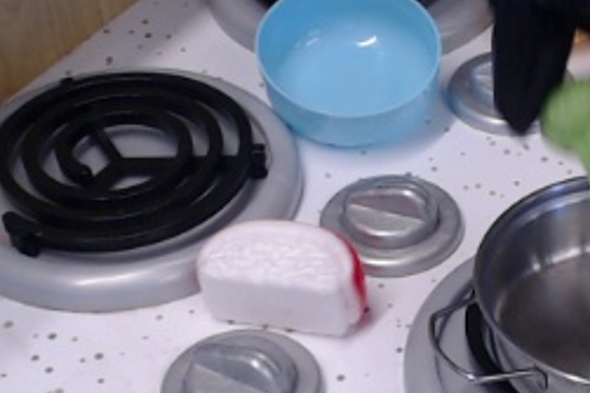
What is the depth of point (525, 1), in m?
0.393
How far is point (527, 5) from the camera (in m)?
0.394
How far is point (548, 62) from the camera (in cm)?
42.3
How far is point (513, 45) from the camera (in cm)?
40.5
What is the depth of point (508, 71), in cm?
41.3
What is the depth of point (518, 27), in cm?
40.0
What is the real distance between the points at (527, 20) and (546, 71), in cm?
3.1
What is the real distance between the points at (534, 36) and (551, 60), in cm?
2.6
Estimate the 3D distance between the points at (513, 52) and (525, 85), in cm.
1.1
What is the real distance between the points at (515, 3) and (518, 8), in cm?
0.1
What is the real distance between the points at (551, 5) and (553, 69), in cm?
3.8
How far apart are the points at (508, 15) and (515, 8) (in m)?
0.004
